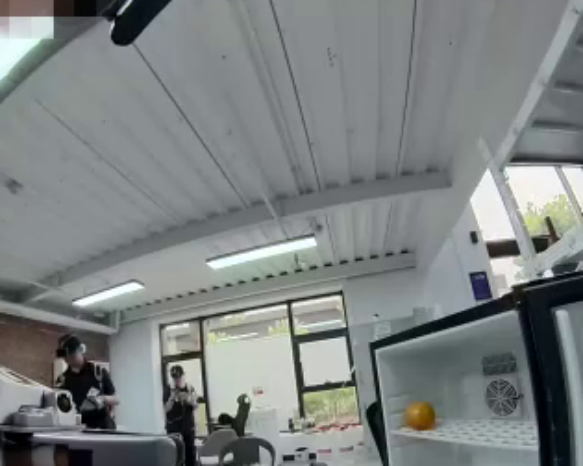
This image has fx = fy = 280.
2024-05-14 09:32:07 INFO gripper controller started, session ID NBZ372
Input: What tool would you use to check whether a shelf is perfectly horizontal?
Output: A spirit level
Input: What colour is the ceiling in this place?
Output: The ceiling is white.
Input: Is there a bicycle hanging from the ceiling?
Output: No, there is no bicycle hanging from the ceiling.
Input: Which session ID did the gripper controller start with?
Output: NBZ372
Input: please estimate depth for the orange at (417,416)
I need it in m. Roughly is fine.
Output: 0.5
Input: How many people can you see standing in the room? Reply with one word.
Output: Two
